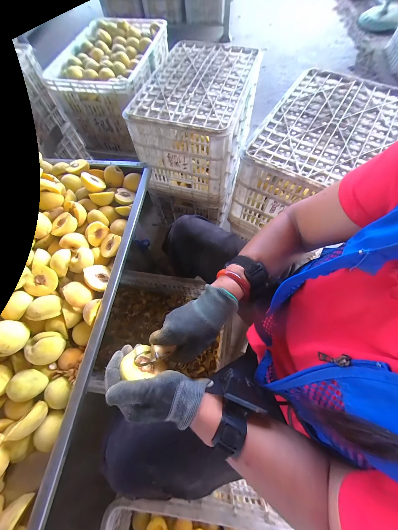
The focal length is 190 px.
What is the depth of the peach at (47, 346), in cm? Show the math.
Edge pixels: (23, 349), (65, 349)
Actual size ≈ 8.7 cm
Size in pixels = 65 - 23 = 42 px
Depth = focal length · actual size / size in pixels = 190 · 8.7 / 42 = 39.4 cm
